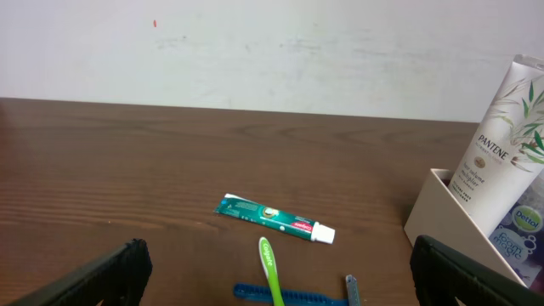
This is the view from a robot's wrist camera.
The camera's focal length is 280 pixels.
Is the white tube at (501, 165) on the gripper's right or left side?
Right
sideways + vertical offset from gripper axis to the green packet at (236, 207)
Left by 1.8 inches; down by 5.3 inches
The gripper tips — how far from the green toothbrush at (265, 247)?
7.7 inches
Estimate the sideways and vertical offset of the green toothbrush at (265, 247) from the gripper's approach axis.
Left by 0.3 inches; down by 5.4 inches
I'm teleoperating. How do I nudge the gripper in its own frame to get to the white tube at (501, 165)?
Right by 7.3 inches; down by 1.3 inches; forward by 5.0 inches
